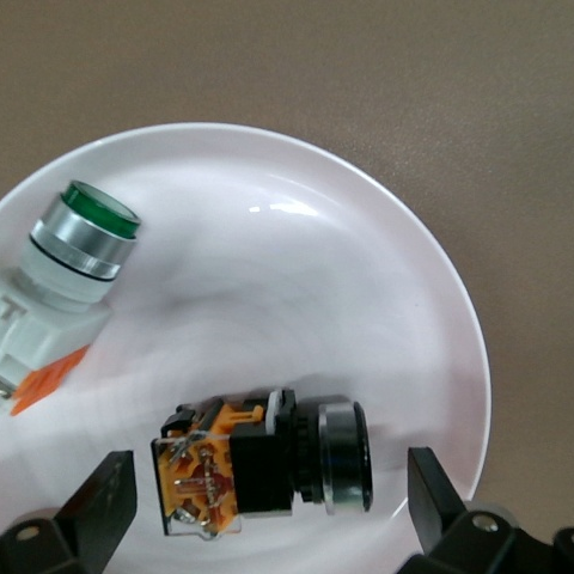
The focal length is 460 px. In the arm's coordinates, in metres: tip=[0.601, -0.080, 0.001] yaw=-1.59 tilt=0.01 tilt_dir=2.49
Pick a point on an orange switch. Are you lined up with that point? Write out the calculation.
Orange switch: pixel (263, 466)
Where the gripper would land: (271, 457)
Offset right in the picture ≈ 0.000 m
Offset up in the picture ≈ 0.008 m
Picture right, in the arm's axes = (cos(yaw), sin(yaw)) = (cos(-1.59), sin(-1.59)) = (-0.019, -1.000)
Picture up, in the arm's axes = (-sin(yaw), cos(yaw)) = (1.000, -0.019)
Move = offset right × picture right + offset up × picture up = 0.000 × (-0.019, -1.000) + 0.008 × (1.000, -0.019) = (0.008, 0.000) m
Goal = tip + move = (0.601, -0.080) + (0.008, 0.000) = (0.609, -0.080) m
Distance to move = √(0.008² + 0.000²) = 0.008 m
Lined up (within 0.02 m)? 0.008 < 0.02, so yes
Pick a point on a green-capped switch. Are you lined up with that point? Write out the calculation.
Green-capped switch: pixel (35, 310)
Where the gripper would land: (271, 457)
Offset right in the picture ≈ -0.063 m
Offset up in the picture ≈ 0.058 m
Picture right, in the arm's axes = (cos(yaw), sin(yaw)) = (cos(-1.59), sin(-1.59)) = (-0.019, -1.000)
Picture up, in the arm's axes = (-sin(yaw), cos(yaw)) = (1.000, -0.019)
Move = offset right × picture right + offset up × picture up = -0.063 × (-0.019, -1.000) + 0.058 × (1.000, -0.019) = (0.059, 0.062) m
Goal = tip + move = (0.601, -0.080) + (0.059, 0.062) = (0.660, -0.018) m
Distance to move = √(0.059² + 0.062²) = 0.086 m
Lined up (within 0.02 m)? 0.086 ≥ 0.02, so no
